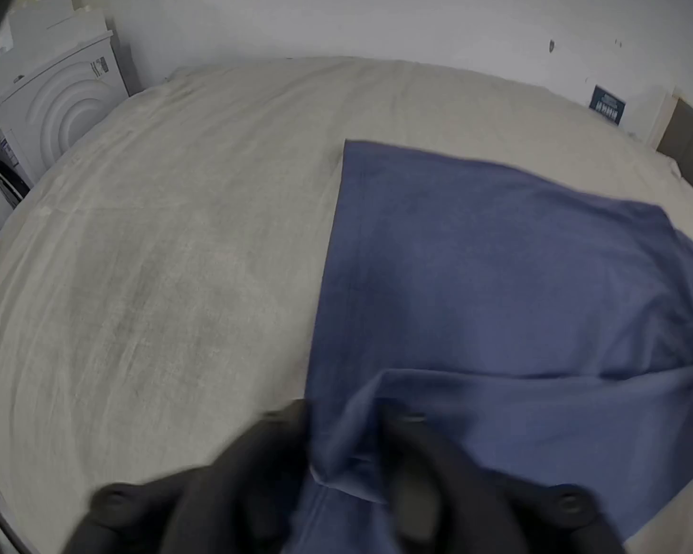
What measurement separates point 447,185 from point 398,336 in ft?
0.451

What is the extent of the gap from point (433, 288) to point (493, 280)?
0.046 metres

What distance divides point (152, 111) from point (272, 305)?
61.2 centimetres

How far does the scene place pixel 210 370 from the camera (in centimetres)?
13.4

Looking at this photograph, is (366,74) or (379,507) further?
(366,74)

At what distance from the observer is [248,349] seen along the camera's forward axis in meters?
0.142

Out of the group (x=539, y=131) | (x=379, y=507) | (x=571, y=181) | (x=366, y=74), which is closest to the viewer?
(x=379, y=507)

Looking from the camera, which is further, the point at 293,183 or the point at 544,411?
the point at 293,183

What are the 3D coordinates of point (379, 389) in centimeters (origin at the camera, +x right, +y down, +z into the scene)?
(1.8, 6.3, 14.1)

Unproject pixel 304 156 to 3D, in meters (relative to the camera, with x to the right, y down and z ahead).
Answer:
(-0.041, -0.117, 0.243)

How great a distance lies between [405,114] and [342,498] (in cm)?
39.1

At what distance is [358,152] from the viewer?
0.237 m

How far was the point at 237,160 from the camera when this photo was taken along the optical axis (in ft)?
0.809

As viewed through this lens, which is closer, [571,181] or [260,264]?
[260,264]

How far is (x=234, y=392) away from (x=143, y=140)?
1.444 feet

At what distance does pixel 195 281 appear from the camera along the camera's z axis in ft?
0.546

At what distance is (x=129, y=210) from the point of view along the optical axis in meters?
0.215

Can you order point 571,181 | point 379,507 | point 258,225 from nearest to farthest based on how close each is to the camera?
point 379,507, point 258,225, point 571,181

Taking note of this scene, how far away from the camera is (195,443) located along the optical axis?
111 millimetres

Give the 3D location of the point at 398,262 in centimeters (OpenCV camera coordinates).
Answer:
(3.3, -0.9, 17.1)

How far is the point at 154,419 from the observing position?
11.6 centimetres

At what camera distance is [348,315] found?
0.527ft

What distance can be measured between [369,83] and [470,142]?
25.1cm
